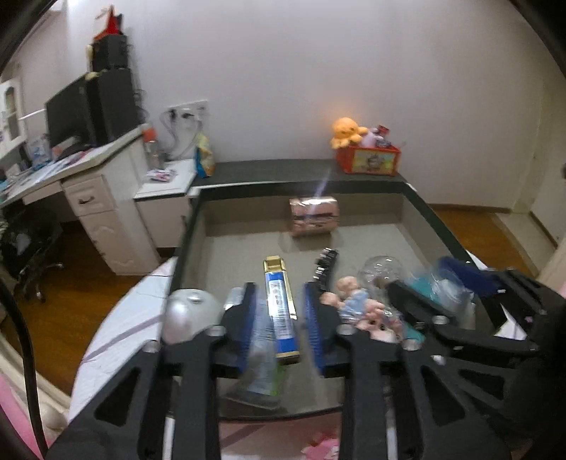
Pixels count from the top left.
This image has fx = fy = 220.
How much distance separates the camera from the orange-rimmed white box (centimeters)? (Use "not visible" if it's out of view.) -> not visible
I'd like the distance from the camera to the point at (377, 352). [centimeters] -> The camera is 6.4 centimeters from the point at (377, 352).
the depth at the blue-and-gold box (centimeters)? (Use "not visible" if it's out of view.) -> Approximately 12.7 centimeters.
